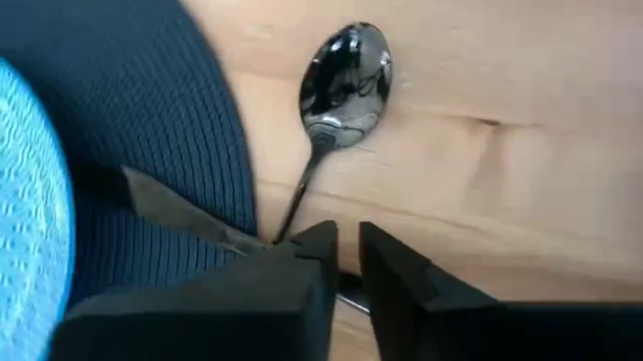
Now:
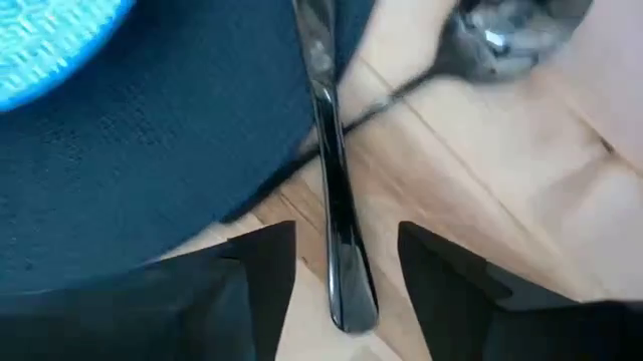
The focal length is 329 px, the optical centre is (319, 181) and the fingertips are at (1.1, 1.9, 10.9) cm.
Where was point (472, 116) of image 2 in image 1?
[368, 167]
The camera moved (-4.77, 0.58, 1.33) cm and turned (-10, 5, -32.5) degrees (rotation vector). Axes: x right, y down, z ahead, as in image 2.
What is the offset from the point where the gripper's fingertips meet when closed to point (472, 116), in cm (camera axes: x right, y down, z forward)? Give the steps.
In image 1: (368, 167)
Lens distortion: small
With the camera's turn undone = (368, 167) rotated by (10, -5, 32.5) degrees = (357, 133)
Shift in x = 357 - 472 = -115 px
Pixels from centre = 357 - 319 = 38 px
Depth = (focal length * move right - pixels from centre * move ahead) / shift = (329 * (-4.77) - 38 * 1.33) / (-115) = (-1569.33 - 50.54) / (-115) = -1619.87 / (-115) = 14.1 cm
Right of the camera = (x - centre x) * depth / focal length = (472 - 319) * 14.1 / 329 = 6.6 cm
Down from the camera = (y - centre y) * depth / focal length = (116 - 181) * 14.1 / 329 = -2.8 cm
From the fingertips = (right, down, depth) - fingertips = (6.6, -2.8, 14.1) - (1.1, 1.9, 10.9) = (5.5, -4.7, 3.2) cm
Would closing now pinch that exact spot? no
